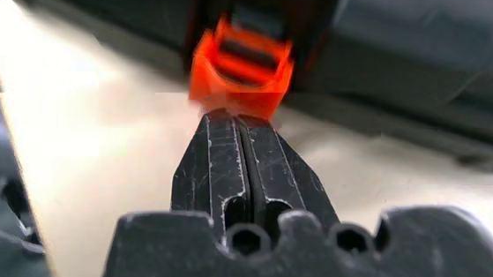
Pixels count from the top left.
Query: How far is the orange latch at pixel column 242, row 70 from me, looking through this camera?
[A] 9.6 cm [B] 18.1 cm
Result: A
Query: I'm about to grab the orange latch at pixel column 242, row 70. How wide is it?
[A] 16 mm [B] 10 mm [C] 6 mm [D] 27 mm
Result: D
